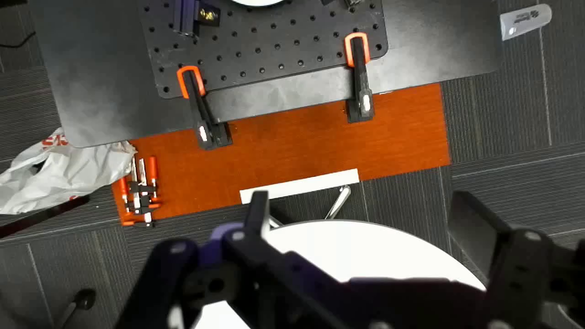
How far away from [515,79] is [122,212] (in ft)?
4.819

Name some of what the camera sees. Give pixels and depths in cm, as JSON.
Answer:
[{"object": "white tabletop", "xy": [347, 246], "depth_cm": 49.2}, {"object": "dark desk", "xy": [283, 98], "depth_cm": 48.5}]

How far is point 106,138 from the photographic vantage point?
1.709ft

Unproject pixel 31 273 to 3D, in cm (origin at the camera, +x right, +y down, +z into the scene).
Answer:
(-97.8, 39.9, 125.0)

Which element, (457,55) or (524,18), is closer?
(457,55)

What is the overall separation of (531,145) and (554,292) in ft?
4.433

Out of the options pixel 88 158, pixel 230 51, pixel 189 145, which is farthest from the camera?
pixel 189 145

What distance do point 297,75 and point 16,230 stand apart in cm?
92.3

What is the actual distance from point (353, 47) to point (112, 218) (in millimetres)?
1124

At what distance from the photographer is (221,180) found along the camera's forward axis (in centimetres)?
118.2

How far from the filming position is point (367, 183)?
1219 mm

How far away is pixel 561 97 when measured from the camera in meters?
1.197

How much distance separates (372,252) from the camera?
0.494 meters

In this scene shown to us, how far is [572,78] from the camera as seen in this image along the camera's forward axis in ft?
3.900

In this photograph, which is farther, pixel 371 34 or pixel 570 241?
pixel 570 241

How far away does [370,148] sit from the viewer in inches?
46.26

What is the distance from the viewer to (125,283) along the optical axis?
1.258 meters

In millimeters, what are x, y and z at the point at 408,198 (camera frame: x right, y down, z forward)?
(420, 121, 1233)
